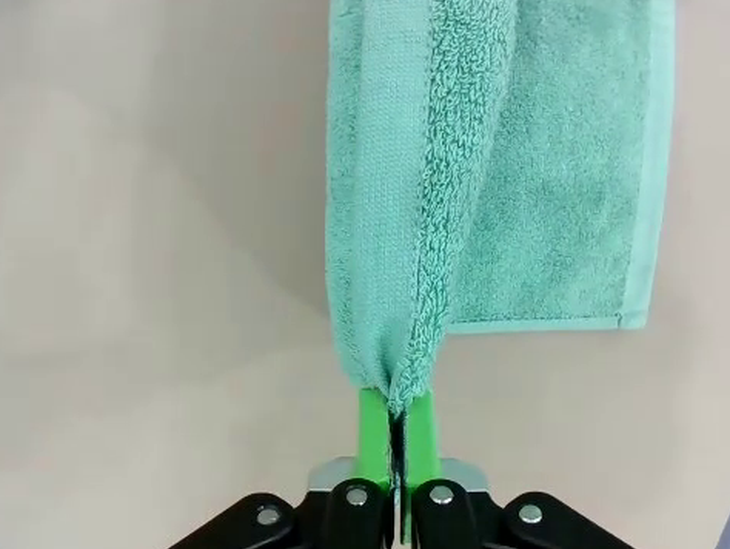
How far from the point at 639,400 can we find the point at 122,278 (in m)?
0.32

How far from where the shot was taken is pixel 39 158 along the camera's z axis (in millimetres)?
246

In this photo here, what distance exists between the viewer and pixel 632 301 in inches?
11.98

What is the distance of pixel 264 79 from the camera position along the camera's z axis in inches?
9.83

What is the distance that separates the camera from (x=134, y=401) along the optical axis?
288 millimetres

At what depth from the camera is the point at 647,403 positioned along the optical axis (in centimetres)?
32.9

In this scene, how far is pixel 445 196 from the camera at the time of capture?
13.0cm

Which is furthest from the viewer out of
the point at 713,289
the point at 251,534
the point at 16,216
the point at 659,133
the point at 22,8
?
the point at 713,289

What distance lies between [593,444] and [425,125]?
0.28m

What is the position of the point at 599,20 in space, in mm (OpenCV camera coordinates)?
(123, -134, 256)

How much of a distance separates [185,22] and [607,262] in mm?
255

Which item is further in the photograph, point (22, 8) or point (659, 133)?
point (659, 133)

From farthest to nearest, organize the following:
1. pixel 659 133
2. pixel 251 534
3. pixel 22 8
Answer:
pixel 659 133, pixel 22 8, pixel 251 534

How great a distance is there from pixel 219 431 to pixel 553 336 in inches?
7.72

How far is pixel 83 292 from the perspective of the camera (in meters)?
0.27

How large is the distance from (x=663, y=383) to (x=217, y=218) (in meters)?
0.29

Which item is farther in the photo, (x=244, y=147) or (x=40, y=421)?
(x=40, y=421)

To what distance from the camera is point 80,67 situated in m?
0.24

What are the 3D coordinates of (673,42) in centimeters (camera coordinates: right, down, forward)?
(17.3, -13.2, 26.3)

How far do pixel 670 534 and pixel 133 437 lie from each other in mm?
409

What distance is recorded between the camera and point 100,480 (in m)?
0.30

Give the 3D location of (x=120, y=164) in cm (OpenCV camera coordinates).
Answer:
(-11.9, -5.4, 25.3)
